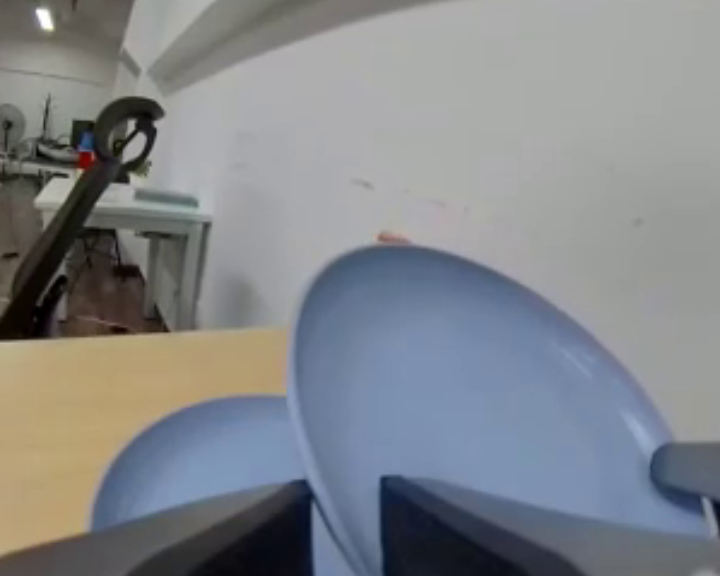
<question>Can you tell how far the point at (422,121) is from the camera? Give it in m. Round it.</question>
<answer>Around 0.55 metres.</answer>
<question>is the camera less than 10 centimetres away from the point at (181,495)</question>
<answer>no</answer>
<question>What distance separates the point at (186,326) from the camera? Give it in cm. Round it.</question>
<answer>135 centimetres or so.</answer>
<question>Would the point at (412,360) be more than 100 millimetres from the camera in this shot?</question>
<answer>yes</answer>
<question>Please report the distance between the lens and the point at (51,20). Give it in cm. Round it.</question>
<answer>About 367 centimetres from the camera.</answer>
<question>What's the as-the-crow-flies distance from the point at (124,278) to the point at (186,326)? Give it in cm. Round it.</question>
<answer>140 centimetres</answer>
